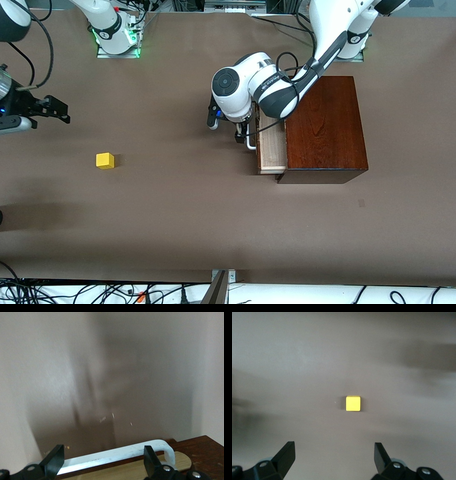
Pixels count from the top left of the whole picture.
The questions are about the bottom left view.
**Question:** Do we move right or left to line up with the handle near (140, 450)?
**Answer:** Right.

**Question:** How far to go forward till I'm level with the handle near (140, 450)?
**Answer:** 5 millimetres.

